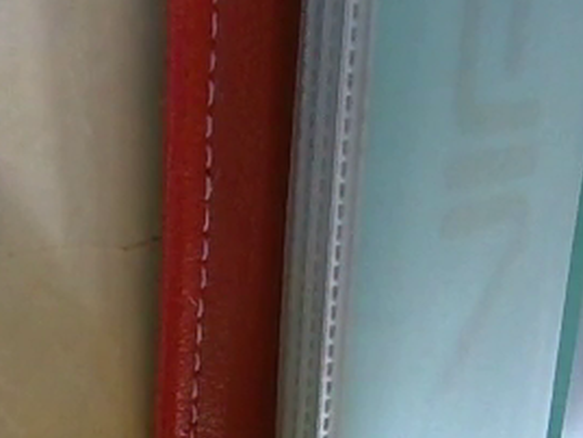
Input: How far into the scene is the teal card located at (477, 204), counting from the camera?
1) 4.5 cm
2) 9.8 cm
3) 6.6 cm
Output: 2
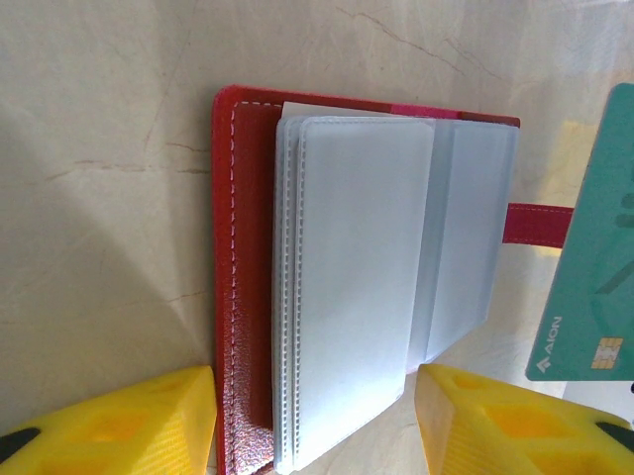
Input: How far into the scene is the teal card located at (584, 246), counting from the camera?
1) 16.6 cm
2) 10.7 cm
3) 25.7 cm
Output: 2
